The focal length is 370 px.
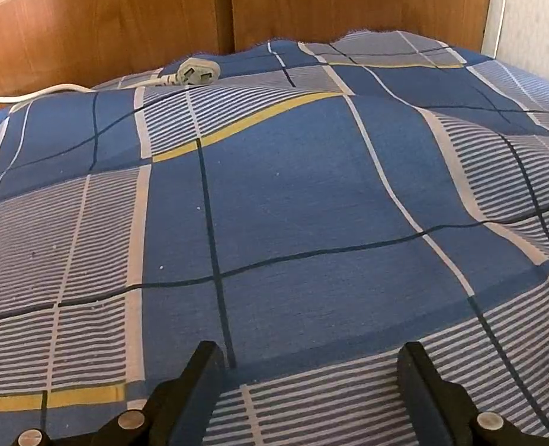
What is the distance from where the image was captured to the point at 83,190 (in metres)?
0.208

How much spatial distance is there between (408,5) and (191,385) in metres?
0.509

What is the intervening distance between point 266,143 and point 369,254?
3.76 inches

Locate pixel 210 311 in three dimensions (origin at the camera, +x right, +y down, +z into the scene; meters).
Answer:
(-0.025, 0.034, 0.136)

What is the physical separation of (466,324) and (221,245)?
110 millimetres

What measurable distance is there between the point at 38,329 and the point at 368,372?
0.139 metres

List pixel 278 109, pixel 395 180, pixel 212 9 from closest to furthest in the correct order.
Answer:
pixel 395 180 < pixel 278 109 < pixel 212 9

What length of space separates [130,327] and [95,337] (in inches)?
0.64

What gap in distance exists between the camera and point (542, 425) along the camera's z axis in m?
0.085

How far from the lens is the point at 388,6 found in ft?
1.336

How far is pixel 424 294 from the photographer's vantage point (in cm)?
13.5

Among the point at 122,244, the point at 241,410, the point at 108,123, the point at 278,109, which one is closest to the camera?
the point at 241,410

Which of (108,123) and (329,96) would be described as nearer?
(329,96)

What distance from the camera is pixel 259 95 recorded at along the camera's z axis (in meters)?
0.224

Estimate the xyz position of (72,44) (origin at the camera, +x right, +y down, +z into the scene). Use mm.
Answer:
(-246, -217, 351)

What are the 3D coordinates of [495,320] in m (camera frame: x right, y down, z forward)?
(0.086, 0.037, 0.120)

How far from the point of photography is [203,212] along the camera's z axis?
183 mm

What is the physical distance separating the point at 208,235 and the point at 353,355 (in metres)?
0.087

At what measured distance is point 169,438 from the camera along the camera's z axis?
0.222 feet

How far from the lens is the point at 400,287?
13.9 cm

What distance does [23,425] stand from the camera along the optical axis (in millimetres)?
97

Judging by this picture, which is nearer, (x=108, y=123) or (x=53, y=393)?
(x=53, y=393)
